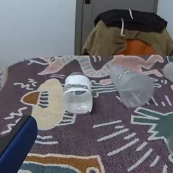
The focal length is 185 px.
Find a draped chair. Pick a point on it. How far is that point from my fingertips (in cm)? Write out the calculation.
Where the fingertips would meet: pixel (112, 110), depth ≈ 13.1 cm
Draped chair: pixel (129, 36), depth ≈ 126.8 cm
Forward = object depth - fingertip depth = 126.8 - 13.1 = 113.7 cm
Right of the fingertips ≈ 11.6 cm
Down from the fingertips ≈ -21.3 cm
Total distance = √(forward² + right² + down²) = √(113.7² + 11.6² + (-21.3)²) = 116.3 cm
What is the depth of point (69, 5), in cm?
173.2
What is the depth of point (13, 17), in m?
1.601
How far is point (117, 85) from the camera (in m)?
0.458
